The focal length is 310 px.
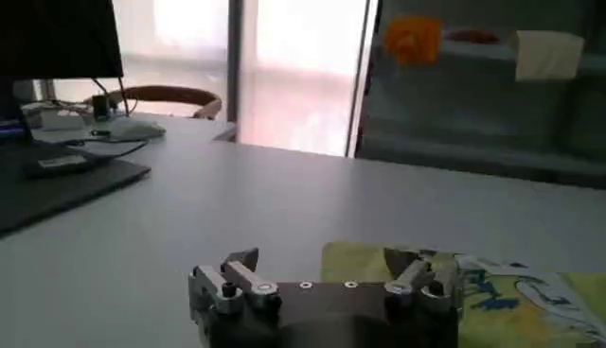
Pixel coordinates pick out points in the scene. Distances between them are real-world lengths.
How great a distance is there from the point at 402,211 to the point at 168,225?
314 mm

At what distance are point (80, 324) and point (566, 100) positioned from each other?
6.005 feet

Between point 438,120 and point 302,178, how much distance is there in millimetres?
1226

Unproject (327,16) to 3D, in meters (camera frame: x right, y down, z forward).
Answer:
(0.121, -0.841, 1.619)

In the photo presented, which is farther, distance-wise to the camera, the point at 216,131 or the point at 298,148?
the point at 298,148

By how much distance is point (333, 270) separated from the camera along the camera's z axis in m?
0.292

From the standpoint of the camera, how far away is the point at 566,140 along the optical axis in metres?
1.366

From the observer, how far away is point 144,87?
1.778 metres

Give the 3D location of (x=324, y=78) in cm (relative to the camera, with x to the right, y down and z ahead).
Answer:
(11.2, -54.6, 172.1)

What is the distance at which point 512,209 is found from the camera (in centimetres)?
49.9

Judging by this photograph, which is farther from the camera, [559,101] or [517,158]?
[559,101]

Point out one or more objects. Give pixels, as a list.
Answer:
- shirt (492, 297)

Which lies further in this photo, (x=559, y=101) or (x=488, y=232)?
(x=559, y=101)

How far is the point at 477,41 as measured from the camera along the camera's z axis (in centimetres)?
118.1

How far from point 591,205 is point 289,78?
4.851ft

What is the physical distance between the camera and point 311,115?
5.906ft

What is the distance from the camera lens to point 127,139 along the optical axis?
634mm

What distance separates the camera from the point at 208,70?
1.838 m
